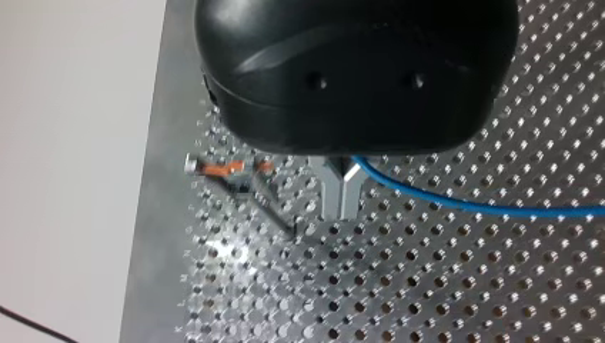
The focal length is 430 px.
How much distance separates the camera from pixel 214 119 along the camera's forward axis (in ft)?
1.300

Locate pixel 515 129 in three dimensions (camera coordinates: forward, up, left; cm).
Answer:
(35.4, 4.2, -17.0)

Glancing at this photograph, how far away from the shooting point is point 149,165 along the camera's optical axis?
391 mm

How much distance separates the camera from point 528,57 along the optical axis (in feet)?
1.218

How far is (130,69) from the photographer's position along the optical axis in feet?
1.425

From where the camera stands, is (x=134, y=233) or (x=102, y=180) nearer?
(x=134, y=233)

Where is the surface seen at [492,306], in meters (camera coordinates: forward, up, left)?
(0.316, -0.091, -0.135)

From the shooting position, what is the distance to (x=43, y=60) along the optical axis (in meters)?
0.451

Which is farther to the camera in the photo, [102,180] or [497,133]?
[102,180]

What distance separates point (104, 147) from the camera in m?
0.409

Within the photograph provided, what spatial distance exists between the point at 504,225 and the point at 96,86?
0.394 m

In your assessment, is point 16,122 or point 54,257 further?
point 16,122

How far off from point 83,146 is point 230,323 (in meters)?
0.222

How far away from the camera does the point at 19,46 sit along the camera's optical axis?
1.511ft

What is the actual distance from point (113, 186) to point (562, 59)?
1.333ft

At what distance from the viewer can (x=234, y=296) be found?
0.346 meters

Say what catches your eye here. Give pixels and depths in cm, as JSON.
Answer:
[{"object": "orange clip", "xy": [227, 170], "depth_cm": 20.1}]

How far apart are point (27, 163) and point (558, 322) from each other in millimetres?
470
